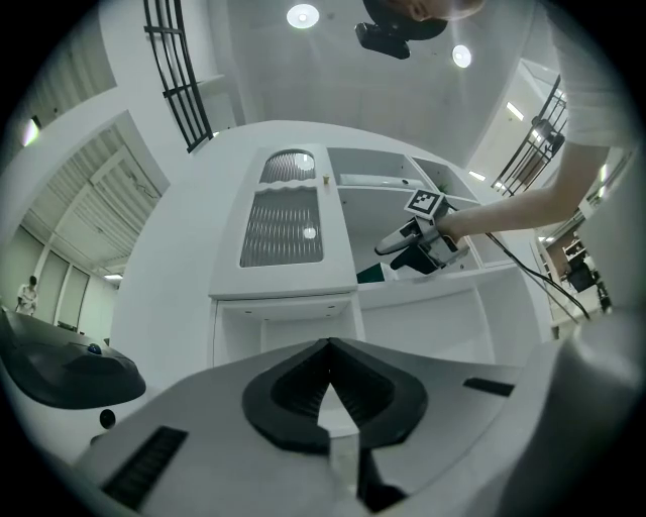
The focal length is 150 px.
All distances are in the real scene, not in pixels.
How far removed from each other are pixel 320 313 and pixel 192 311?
0.468 meters

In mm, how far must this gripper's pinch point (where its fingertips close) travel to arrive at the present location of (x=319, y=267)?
186

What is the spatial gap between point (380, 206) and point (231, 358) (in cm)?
60.5

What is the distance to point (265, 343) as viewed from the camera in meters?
0.418

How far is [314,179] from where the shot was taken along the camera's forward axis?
0.428 m

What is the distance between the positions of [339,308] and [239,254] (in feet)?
0.815

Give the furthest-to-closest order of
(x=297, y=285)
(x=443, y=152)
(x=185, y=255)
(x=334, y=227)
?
1. (x=443, y=152)
2. (x=185, y=255)
3. (x=334, y=227)
4. (x=297, y=285)

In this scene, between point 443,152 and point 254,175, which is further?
point 443,152

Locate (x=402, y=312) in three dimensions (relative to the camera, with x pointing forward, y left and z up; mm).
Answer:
(492, -270, -186)

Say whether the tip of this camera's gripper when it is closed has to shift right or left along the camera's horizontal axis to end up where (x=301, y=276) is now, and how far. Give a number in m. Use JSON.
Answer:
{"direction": "left", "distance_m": 0.053}

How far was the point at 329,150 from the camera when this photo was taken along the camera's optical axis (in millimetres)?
594

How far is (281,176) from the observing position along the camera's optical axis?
44.8 centimetres

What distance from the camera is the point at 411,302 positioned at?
509mm

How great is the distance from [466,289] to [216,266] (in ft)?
2.981

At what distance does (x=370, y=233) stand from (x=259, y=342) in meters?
0.589

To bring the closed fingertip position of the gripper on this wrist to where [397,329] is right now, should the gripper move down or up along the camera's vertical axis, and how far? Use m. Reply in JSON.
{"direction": "down", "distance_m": 0.182}

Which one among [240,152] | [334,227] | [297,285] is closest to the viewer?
[297,285]

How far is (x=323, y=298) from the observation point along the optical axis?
0.277 m

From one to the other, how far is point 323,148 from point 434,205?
1.641 ft

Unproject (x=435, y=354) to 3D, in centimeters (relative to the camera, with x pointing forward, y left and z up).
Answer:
(41.9, -38.7, -33.5)

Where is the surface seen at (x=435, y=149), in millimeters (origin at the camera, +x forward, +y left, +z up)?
(2774, -2685, 2706)

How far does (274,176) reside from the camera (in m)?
0.448

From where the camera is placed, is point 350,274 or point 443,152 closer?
point 350,274

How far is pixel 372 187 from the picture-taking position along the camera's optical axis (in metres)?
0.447

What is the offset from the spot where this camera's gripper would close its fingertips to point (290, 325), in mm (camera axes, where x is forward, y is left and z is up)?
(340, 119, -152)

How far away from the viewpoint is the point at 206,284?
48.3 cm
